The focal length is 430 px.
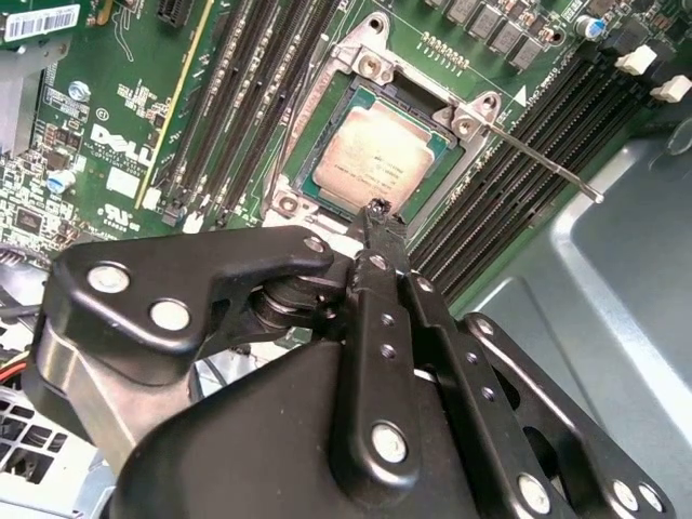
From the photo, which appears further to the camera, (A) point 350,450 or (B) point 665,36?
(B) point 665,36

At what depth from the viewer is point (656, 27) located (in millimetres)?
160

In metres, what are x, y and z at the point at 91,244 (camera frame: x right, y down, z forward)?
(-0.044, -0.002, 0.073)

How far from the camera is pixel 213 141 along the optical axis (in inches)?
7.23

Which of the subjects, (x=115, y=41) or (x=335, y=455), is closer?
(x=335, y=455)

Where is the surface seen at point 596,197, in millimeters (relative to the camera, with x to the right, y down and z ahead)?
(115, -27, 193)

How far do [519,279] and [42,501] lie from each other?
0.262 metres

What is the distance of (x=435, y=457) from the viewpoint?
0.073 meters

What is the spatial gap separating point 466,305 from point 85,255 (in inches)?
7.90

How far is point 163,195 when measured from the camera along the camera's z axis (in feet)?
0.623

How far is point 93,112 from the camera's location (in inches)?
7.11

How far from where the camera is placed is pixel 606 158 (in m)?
0.190

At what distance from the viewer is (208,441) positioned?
5.7cm

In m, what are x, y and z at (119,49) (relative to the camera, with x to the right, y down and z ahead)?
(-0.088, -0.082, 0.166)

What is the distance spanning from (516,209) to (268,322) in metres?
0.141

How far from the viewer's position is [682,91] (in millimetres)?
155

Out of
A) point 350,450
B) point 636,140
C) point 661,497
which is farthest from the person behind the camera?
point 636,140

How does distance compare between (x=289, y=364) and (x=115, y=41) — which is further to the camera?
(x=115, y=41)

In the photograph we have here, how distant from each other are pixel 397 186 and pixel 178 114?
0.305 feet

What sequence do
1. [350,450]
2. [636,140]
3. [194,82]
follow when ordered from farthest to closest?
[636,140]
[194,82]
[350,450]

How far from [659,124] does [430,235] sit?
105 mm

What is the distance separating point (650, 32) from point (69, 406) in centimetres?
21.6

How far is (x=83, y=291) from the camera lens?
0.211 feet
